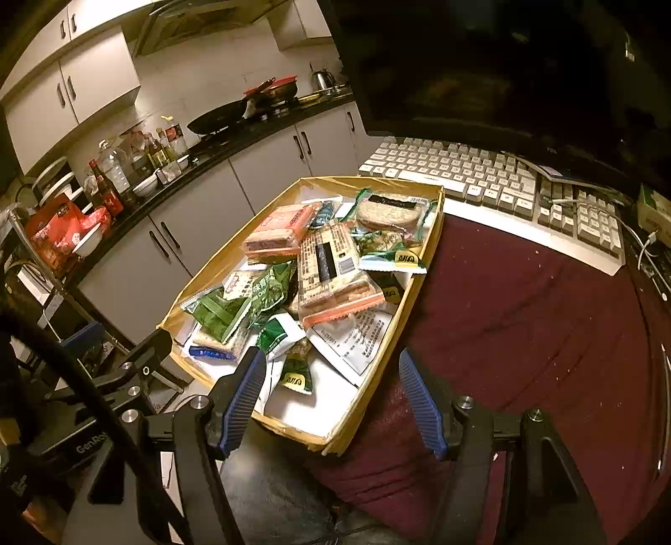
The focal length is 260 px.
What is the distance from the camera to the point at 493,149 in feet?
1.034

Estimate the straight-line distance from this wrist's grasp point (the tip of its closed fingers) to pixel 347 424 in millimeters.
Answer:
49

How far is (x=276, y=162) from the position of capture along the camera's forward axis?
3.367 feet

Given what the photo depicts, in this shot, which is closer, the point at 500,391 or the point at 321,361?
the point at 500,391

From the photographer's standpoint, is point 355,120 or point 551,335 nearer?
point 551,335

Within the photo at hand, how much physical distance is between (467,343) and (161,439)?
208 millimetres

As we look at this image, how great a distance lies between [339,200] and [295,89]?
124.0cm

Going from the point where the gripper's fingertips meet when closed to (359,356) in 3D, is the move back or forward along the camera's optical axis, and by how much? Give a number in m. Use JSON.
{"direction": "forward", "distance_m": 0.060}

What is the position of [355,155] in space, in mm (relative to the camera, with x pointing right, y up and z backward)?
(128, 758, -1385)

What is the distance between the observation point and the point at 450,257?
25.5cm

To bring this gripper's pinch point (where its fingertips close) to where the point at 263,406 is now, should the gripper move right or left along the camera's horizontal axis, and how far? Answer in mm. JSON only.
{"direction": "left", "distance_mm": 48}

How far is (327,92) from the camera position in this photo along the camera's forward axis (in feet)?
4.270

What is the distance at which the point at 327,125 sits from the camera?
115.8 cm

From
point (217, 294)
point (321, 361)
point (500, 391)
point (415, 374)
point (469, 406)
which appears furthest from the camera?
point (217, 294)

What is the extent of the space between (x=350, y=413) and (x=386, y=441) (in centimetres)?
4.4

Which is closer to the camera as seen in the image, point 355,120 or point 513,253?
point 513,253

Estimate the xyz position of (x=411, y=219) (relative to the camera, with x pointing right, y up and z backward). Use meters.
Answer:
(0.080, 0.067, -0.253)

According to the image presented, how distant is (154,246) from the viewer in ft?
2.469

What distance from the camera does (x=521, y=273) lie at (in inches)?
8.40

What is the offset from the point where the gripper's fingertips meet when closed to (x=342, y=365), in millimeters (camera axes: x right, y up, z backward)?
(5, -26, -64)

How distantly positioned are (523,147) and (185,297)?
51.0 centimetres

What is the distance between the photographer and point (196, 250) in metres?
0.890

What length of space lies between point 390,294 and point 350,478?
148mm

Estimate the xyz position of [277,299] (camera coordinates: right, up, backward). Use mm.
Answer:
(-44, -12, -199)

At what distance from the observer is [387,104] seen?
1.220 feet

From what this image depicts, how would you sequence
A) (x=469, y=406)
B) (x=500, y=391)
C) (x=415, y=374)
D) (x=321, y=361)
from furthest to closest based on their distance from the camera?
(x=321, y=361)
(x=500, y=391)
(x=415, y=374)
(x=469, y=406)

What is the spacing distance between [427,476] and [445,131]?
45.9 centimetres
